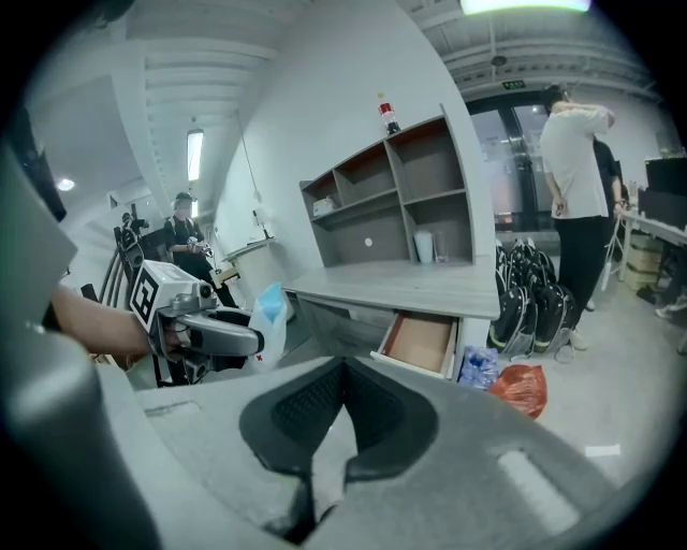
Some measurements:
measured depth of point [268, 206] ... 158.4 cm
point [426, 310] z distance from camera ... 38.6 cm
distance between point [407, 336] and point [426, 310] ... 15.5 cm
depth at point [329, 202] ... 95.7 cm
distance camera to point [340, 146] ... 80.5 cm
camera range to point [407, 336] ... 49.5 cm
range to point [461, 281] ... 44.8 cm
